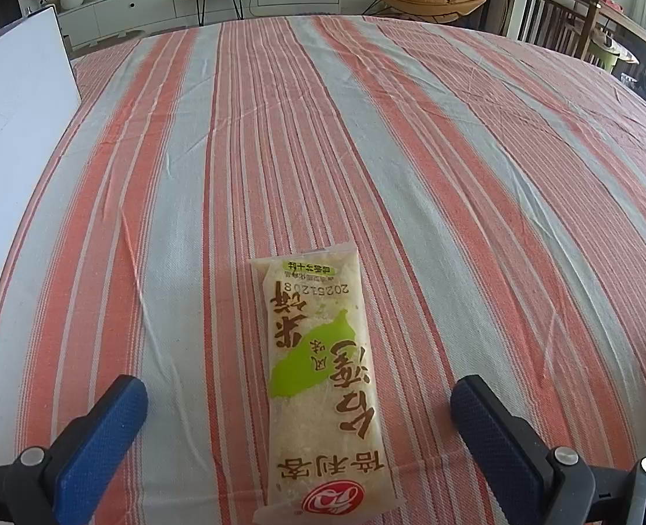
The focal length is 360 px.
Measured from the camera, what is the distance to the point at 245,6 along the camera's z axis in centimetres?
202.2

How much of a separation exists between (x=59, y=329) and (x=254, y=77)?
23.0 centimetres

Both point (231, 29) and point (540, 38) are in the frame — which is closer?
point (231, 29)

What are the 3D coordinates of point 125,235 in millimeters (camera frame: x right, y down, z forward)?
(-91, -13, 148)

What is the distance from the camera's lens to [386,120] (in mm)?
218

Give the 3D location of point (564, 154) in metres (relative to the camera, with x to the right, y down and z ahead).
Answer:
(0.186, -0.083, 0.220)

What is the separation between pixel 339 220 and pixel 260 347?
0.069 meters

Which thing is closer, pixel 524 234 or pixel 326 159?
pixel 524 234

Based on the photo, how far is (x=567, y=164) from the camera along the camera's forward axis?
213 mm

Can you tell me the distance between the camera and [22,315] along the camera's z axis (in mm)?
117

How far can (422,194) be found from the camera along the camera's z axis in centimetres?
17.4

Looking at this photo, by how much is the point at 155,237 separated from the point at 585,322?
0.201m

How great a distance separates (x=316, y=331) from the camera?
106mm

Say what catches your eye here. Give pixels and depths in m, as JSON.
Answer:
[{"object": "striped tablecloth", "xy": [350, 110], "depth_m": 0.223}, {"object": "long rice cracker packet", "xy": [316, 342], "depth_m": 0.104}]

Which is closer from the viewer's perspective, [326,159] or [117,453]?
[117,453]

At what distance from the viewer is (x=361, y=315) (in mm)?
116

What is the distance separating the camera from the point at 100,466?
0.221 ft

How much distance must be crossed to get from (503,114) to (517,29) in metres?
2.323
